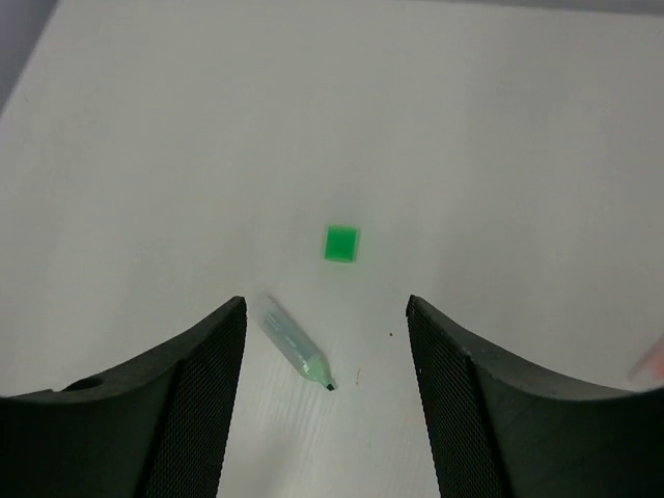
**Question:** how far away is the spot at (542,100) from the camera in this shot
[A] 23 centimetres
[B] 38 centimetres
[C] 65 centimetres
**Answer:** [B]

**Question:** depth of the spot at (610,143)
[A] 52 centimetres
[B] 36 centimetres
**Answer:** [B]

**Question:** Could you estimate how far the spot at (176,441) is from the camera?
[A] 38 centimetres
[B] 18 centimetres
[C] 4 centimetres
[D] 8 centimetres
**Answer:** [D]

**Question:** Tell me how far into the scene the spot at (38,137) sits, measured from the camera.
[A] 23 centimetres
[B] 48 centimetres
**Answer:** [B]

